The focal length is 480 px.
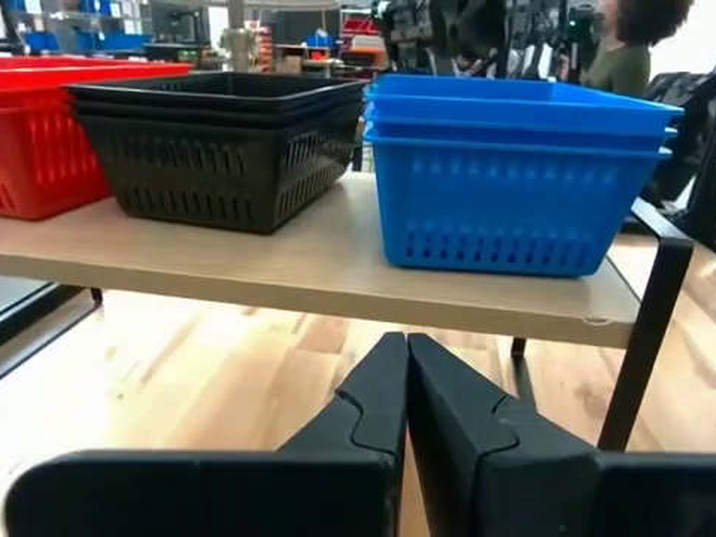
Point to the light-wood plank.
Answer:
(261,269)

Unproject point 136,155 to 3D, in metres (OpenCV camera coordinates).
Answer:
(-0.107, -0.055, 0.236)

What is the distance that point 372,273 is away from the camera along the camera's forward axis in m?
0.211

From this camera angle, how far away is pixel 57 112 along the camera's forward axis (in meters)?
0.241

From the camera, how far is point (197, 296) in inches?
8.14

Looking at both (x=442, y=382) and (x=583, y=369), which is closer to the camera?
(x=442, y=382)

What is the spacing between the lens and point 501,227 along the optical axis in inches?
7.85

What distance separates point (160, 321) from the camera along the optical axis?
458mm

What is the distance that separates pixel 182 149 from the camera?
0.226 m

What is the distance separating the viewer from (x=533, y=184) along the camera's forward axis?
0.609ft

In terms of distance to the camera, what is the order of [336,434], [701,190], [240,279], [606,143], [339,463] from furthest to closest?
[701,190]
[240,279]
[606,143]
[336,434]
[339,463]

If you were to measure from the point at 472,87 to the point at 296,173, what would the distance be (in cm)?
14.1

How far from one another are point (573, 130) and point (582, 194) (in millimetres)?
27

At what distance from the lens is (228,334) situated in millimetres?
441

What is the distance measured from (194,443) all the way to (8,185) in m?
0.187

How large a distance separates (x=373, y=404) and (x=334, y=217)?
0.709ft

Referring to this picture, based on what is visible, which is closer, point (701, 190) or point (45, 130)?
point (45, 130)

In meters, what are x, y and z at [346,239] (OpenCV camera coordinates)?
(-0.006, -0.015, 0.248)
